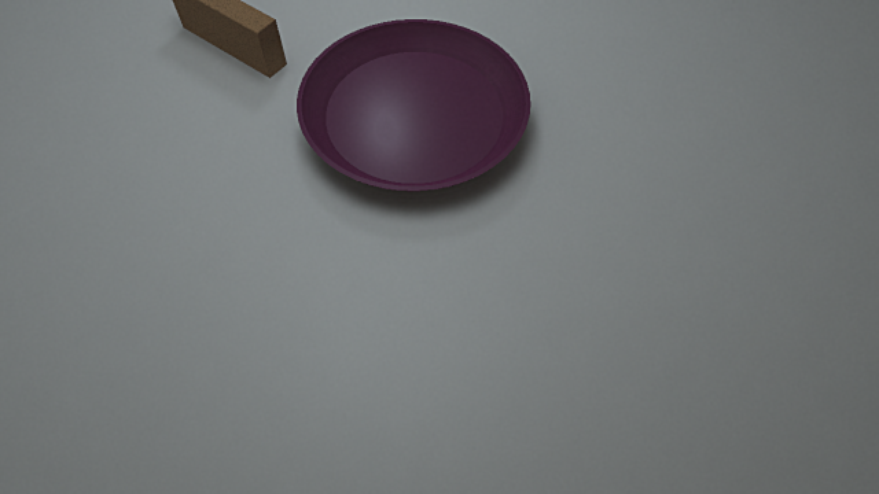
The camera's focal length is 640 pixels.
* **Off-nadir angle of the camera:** 31°
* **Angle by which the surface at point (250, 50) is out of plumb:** 0°
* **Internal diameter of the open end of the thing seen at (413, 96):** 0.201 metres
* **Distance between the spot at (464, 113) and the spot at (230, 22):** 0.234 metres
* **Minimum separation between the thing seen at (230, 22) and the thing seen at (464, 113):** 0.041 metres
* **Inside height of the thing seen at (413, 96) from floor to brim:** 0.021 metres
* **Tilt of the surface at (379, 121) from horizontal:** 0°
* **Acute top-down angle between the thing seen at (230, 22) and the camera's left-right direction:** 36°
